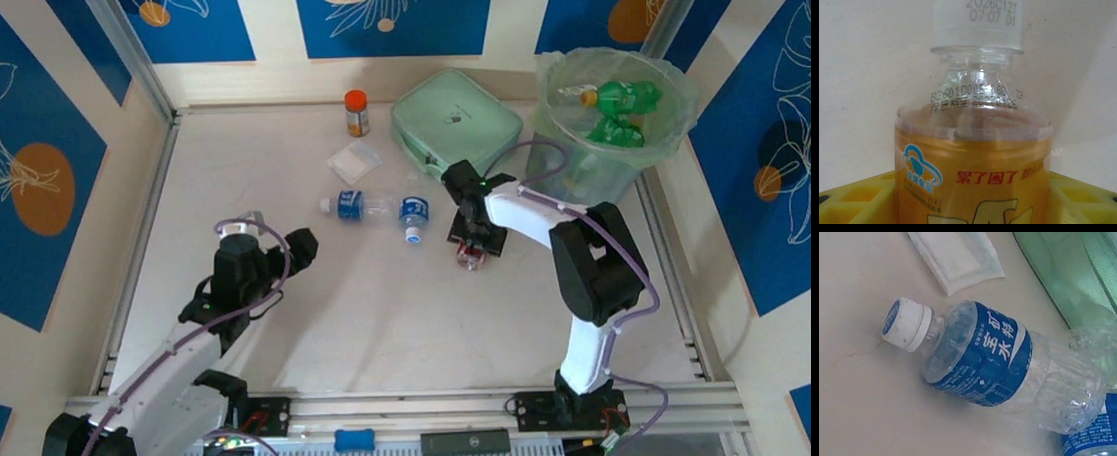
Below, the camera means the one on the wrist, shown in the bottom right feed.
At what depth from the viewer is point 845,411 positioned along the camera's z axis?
0.724 feet

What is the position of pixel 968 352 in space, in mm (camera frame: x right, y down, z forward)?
(0, 6, 238)

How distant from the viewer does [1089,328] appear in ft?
1.196

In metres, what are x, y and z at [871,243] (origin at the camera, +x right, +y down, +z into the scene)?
(-0.076, -0.079, 0.305)

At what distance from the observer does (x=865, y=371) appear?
24.4 cm

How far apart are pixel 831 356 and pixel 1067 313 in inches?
10.95

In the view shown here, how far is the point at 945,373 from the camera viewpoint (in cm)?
24.4

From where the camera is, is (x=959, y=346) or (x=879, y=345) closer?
(x=959, y=346)

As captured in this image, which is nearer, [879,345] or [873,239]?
[879,345]

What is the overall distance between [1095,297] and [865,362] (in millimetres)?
251

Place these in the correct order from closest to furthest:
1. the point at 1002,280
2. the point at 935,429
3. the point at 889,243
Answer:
the point at 935,429 < the point at 889,243 < the point at 1002,280

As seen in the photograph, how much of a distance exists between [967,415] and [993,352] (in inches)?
2.55

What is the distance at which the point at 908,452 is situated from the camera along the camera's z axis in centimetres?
23.6

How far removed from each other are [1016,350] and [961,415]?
65 millimetres

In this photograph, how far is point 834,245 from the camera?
27.8 centimetres

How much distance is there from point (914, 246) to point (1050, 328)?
16.9cm

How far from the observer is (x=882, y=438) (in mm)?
228

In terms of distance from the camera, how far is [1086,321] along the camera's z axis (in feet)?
1.356

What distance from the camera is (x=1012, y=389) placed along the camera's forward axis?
10.03 inches

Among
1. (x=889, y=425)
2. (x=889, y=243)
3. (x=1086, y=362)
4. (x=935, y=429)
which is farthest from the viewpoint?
(x=889, y=243)

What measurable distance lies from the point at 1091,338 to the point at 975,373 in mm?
152

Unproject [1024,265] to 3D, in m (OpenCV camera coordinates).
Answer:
(0.060, -0.084, 0.449)

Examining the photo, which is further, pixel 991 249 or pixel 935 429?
pixel 991 249
